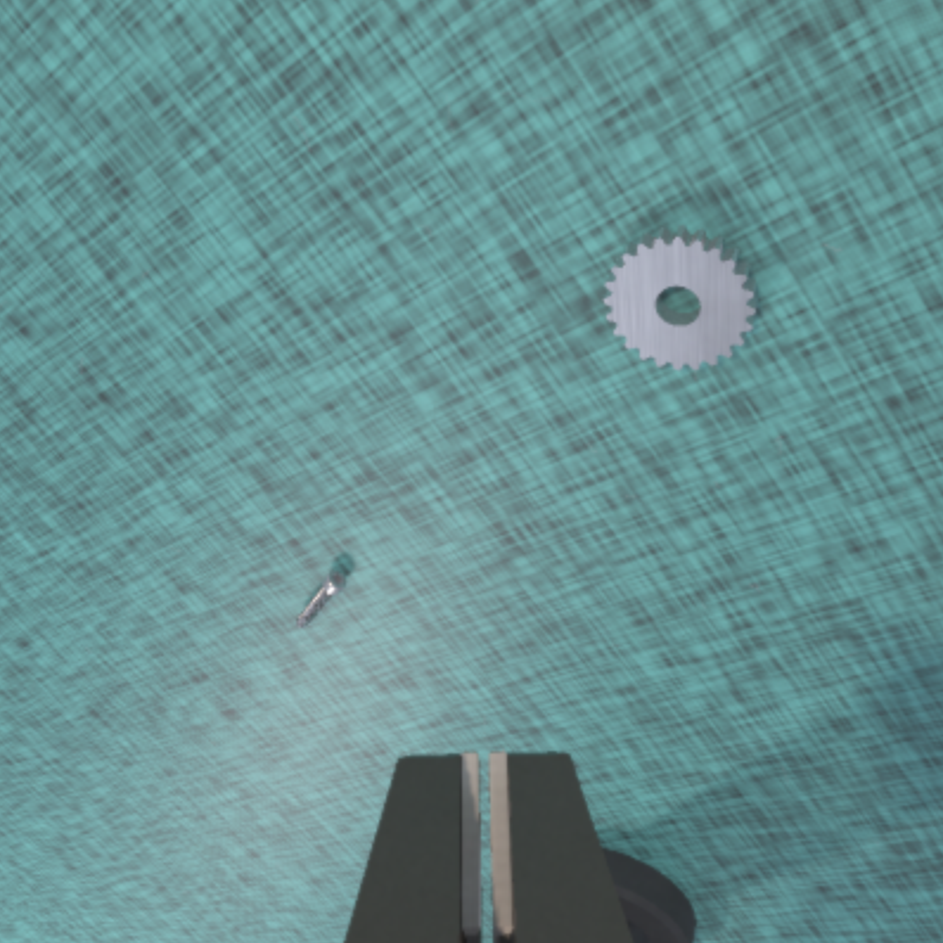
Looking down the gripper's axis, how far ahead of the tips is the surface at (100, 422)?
292 mm

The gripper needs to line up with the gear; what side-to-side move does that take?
Right 69 mm

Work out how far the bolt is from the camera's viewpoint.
470 mm

